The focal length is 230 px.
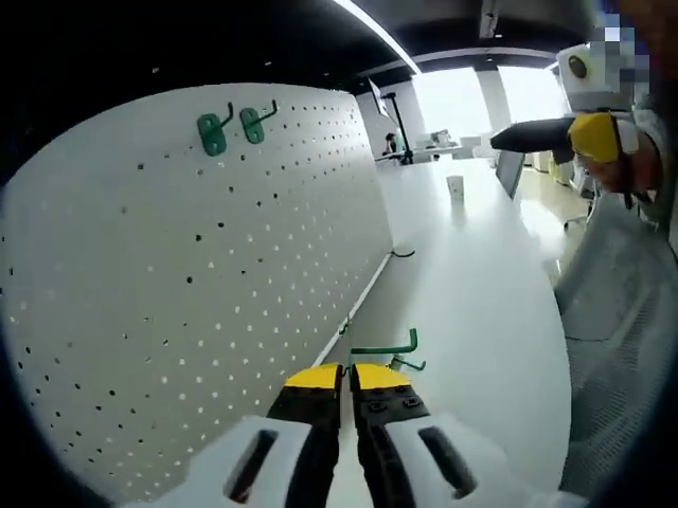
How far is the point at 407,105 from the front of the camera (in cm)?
439.9

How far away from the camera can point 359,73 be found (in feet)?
12.161

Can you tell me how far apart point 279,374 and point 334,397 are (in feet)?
0.664

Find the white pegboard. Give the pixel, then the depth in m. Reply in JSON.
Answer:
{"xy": [191, 287], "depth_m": 0.156}

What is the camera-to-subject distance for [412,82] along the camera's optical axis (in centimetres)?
402.6

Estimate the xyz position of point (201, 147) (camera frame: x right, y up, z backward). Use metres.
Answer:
(-0.126, 0.099, -0.152)

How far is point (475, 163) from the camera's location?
4.334 feet

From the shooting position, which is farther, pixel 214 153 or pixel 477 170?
pixel 477 170

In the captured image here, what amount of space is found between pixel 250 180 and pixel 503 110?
610.9cm

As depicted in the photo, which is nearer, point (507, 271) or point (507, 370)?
point (507, 370)

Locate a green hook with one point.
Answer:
(388, 349)

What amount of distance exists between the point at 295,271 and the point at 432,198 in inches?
29.04

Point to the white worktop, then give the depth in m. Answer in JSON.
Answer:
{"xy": [466, 287], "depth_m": 0.348}

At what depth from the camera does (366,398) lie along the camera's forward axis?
6.9 cm

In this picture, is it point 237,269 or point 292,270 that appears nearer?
point 237,269

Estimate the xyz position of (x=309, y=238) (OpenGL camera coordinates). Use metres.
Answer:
(-0.042, 0.026, -0.284)

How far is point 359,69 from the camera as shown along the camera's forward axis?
11.583 feet

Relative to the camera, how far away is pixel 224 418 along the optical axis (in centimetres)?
16.7

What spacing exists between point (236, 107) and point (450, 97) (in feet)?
19.185

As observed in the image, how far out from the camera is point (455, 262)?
1.376 ft
